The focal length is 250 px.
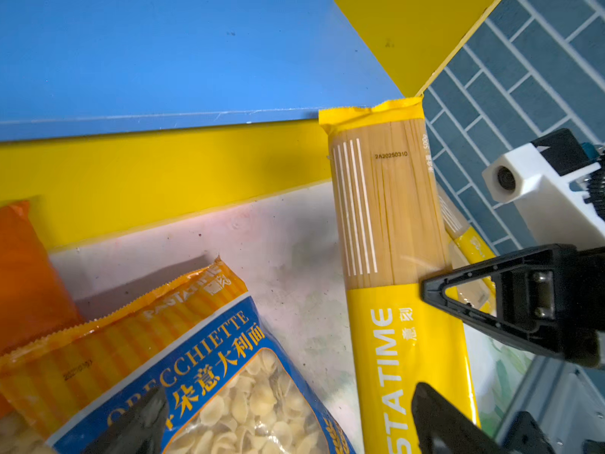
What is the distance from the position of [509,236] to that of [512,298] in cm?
46.4

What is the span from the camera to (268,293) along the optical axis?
0.993 ft

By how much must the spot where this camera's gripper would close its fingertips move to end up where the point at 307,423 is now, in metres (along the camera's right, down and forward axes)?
(0.011, 0.108, 0.129)

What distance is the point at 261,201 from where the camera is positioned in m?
0.362

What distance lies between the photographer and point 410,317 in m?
0.176

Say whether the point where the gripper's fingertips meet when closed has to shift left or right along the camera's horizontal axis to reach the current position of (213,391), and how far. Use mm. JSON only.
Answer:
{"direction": "left", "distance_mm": 60}

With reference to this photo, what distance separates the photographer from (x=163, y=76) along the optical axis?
0.638 feet

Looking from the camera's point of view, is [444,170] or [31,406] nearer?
[31,406]

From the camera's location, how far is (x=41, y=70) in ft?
0.506

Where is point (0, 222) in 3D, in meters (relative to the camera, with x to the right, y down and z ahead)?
(-0.231, -0.004, 0.181)

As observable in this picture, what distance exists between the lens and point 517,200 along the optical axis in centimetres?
19.7

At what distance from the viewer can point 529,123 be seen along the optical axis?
488mm

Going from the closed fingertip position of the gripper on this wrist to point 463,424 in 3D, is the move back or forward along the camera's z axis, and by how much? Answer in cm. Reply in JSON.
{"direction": "back", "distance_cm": 2.0}

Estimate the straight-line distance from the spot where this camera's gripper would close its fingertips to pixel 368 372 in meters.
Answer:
0.111

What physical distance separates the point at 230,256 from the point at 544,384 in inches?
22.72

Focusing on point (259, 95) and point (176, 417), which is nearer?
point (176, 417)

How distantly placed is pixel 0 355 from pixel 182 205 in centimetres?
18.7

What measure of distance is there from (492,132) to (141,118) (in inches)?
23.64

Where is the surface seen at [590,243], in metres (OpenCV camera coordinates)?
(0.172, 0.009, 0.163)

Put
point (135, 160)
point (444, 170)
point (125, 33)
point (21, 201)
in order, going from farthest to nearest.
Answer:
point (444, 170) > point (135, 160) > point (21, 201) > point (125, 33)

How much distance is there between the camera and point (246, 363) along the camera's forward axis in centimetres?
20.4

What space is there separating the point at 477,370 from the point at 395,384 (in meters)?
0.329

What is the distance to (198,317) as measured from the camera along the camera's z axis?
20.6 cm

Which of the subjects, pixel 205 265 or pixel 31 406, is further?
pixel 205 265

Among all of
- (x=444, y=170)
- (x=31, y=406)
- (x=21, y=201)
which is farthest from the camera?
(x=444, y=170)

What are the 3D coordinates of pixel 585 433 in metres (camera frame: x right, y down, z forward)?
(0.485, 0.329, 0.441)
